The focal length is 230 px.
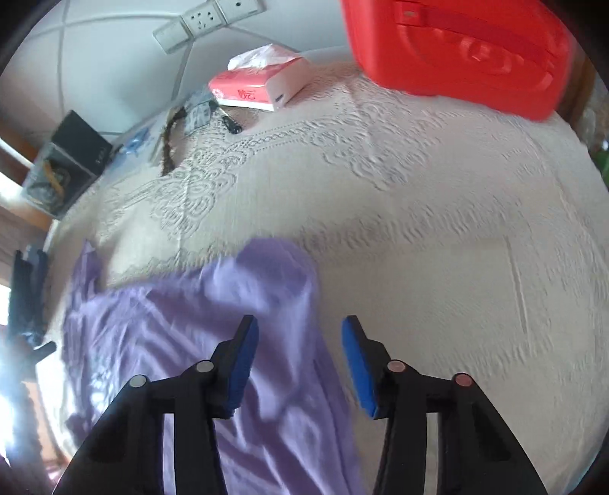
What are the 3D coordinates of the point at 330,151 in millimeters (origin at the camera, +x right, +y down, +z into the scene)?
(31, -111, 220)

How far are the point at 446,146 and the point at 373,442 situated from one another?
0.285 meters

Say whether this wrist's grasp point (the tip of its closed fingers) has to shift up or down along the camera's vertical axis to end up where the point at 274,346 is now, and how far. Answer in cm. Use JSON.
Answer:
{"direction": "down", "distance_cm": 3.1}

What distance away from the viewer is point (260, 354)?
0.576 feet

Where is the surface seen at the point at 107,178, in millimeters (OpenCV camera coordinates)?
(-408, -175, 351)

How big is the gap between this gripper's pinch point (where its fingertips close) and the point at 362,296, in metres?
0.065

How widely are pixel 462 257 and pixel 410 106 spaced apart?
0.628 feet

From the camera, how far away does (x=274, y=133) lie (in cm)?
24.8

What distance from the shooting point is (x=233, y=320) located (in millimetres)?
191

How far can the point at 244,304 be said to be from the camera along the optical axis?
192 millimetres

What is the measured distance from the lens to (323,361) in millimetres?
165

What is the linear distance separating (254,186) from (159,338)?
0.188 m

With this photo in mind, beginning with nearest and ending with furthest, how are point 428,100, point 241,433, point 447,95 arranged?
point 241,433
point 447,95
point 428,100

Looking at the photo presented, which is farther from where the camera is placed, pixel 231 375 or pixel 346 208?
pixel 346 208

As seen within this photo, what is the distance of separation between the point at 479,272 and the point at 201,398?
205mm

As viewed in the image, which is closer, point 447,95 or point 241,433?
point 241,433

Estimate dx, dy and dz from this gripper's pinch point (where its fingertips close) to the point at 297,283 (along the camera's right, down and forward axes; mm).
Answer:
(-3, -18, 56)

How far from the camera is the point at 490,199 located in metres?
0.165

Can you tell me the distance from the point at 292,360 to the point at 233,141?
0.847 feet

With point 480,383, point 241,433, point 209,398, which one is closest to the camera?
point 209,398

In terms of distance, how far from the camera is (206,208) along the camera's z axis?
9.37 inches

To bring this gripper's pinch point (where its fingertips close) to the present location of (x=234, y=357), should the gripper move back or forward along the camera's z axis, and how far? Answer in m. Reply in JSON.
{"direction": "back", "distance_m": 0.046}

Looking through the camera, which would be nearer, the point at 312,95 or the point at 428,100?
the point at 428,100

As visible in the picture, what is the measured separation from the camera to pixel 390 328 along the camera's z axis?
0.529ft

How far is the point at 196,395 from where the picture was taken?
61mm

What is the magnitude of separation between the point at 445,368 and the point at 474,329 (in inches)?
1.52

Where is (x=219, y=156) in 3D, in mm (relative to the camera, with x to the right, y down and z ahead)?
(-100, -129, 260)
